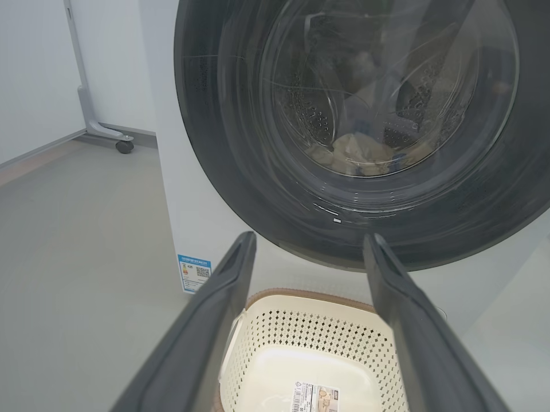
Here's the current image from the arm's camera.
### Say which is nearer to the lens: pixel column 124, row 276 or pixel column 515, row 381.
pixel column 515, row 381

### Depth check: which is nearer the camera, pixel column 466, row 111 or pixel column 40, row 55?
pixel column 466, row 111

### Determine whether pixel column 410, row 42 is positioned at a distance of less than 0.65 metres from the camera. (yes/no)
yes

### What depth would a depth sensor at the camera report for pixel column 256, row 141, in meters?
about 0.394 metres

